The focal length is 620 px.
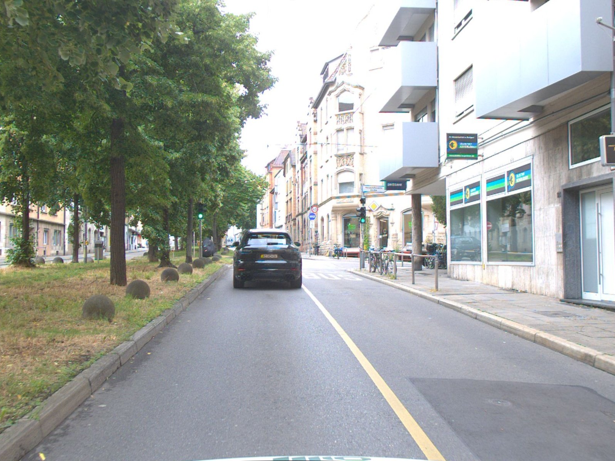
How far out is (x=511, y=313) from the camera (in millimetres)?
11691

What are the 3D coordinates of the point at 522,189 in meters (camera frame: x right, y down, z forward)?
(5.61, -1.01, 16.32)

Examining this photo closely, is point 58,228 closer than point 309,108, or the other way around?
point 58,228

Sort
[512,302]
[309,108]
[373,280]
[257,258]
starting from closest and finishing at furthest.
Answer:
[512,302] → [257,258] → [373,280] → [309,108]

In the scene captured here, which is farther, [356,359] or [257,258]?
[257,258]

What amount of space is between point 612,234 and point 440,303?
3934mm

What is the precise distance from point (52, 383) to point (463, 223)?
18.7 meters

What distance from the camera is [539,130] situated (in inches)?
602

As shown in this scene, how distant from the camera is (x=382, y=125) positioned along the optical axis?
5179 cm

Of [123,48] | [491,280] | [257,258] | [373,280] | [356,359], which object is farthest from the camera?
[373,280]

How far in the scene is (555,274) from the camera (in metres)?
14.6

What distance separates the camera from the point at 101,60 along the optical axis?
24.9 ft

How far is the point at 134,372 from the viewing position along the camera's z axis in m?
6.78

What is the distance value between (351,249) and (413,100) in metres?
27.5

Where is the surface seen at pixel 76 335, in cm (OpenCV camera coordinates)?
(-288, 125, 766)

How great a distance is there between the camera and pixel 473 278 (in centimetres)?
1998

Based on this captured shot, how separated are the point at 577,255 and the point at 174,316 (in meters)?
8.82

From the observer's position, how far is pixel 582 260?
13.8 metres

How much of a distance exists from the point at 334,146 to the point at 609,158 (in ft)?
142

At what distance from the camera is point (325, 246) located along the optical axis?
57336mm

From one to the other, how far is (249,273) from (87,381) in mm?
11087

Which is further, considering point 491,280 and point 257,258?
point 491,280

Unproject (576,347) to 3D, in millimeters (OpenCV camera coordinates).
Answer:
(3626, 1499, 8490)
